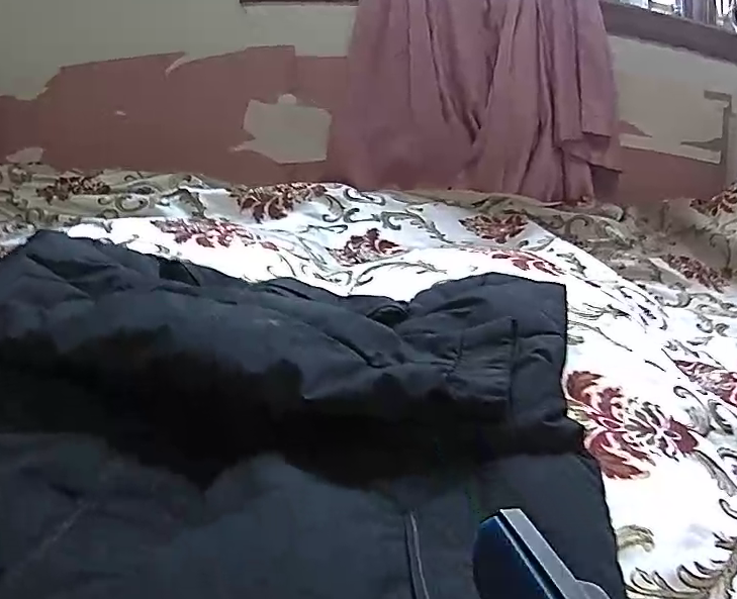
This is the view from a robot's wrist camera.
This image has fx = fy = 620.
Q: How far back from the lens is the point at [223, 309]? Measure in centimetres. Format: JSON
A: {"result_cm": 38}
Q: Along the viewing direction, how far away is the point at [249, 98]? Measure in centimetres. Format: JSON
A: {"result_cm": 146}
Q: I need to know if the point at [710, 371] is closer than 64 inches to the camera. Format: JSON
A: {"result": true}
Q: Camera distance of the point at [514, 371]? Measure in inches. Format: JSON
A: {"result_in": 15}
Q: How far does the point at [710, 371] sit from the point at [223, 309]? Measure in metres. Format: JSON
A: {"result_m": 0.60}
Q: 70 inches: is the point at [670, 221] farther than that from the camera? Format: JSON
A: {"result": false}
